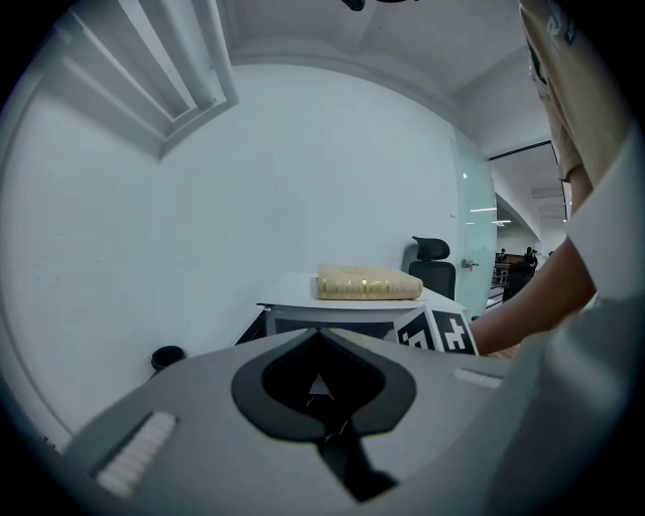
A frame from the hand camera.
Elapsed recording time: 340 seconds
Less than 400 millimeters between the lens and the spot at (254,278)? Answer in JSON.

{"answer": false}

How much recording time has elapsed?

340 seconds

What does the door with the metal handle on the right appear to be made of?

It appears to be made of glass.

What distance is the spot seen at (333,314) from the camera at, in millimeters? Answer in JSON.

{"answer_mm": 262}

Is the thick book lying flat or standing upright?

It is lying flat.

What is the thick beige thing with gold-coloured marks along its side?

It looks like a thick book with lettering on its spine.

